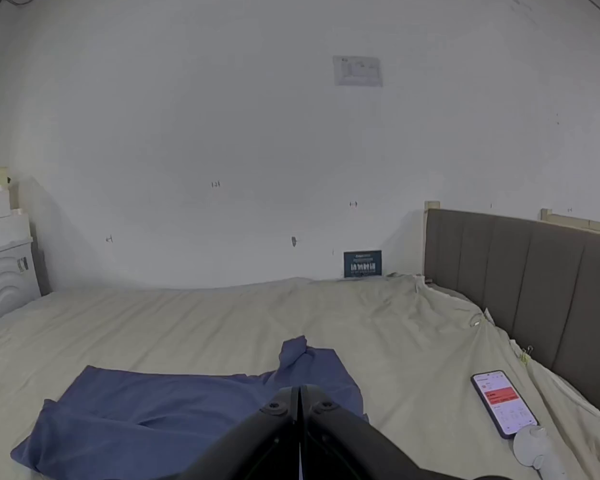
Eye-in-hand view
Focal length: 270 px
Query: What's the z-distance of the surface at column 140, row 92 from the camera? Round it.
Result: around 111 centimeters
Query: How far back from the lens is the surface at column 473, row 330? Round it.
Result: around 58 centimeters
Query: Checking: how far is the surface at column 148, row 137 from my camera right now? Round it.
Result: around 115 centimeters
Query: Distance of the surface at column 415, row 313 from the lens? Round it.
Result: around 73 centimeters
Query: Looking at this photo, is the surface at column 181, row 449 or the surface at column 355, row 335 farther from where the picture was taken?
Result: the surface at column 355, row 335
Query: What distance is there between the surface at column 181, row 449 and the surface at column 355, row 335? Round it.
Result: around 49 centimeters
